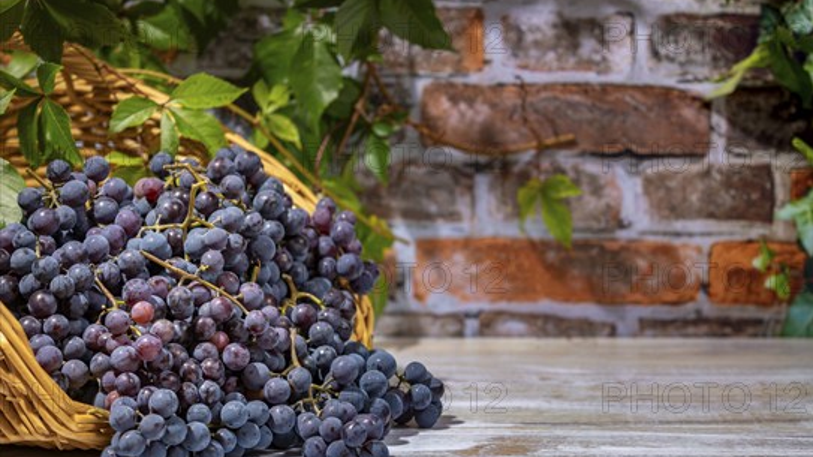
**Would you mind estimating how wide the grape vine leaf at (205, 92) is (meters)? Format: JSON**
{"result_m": 0.02}

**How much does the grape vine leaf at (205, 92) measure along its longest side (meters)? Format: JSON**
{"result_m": 0.05}

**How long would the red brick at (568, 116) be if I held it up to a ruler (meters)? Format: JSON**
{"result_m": 0.23}

